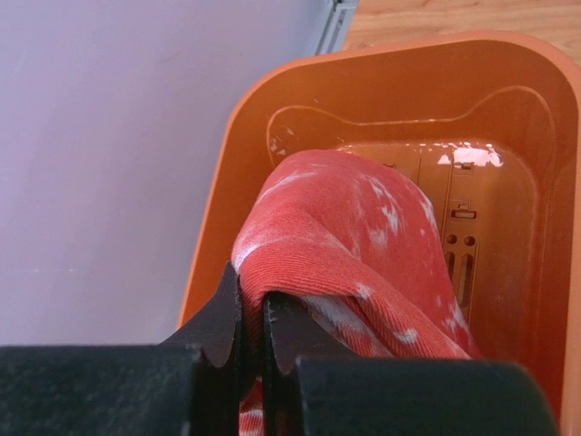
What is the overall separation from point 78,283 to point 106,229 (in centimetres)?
6.0

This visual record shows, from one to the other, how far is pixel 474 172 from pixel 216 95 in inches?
11.93

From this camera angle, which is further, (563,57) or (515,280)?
(515,280)

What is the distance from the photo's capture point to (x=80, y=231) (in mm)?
367

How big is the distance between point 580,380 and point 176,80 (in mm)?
422

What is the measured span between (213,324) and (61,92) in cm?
32.8

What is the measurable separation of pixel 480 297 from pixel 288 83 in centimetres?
26.8

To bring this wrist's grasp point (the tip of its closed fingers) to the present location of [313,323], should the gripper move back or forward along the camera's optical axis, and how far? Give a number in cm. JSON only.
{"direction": "back", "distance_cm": 5.6}

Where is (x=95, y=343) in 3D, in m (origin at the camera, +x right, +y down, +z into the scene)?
(-0.209, 0.134, 0.400)

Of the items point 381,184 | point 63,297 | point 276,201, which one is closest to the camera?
point 276,201

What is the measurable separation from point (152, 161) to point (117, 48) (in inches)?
4.60

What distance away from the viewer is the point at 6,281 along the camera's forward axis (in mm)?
320

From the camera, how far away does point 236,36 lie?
0.491 metres

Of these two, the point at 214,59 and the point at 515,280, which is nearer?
the point at 515,280

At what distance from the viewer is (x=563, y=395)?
217 millimetres

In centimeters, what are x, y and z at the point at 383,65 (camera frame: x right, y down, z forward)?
(7.4, -12.4, 32.6)

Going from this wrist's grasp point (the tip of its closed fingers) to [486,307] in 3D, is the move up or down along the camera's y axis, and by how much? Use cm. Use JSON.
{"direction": "down", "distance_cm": 6.2}

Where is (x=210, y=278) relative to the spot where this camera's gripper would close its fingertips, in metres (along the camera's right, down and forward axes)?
(-0.061, 0.036, 0.210)

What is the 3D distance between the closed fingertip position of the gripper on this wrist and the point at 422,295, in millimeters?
108

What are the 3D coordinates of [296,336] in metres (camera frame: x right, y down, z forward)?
(0.001, 0.025, 0.084)

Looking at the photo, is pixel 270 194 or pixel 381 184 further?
pixel 381 184

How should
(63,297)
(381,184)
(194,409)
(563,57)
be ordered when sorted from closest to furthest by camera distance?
(194,409), (381,184), (563,57), (63,297)

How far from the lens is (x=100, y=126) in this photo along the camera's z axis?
14.28 inches

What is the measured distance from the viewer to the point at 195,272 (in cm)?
34.3

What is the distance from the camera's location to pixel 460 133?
0.394 meters

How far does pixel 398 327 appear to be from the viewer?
0.112 metres

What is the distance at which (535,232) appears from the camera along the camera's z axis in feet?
1.214
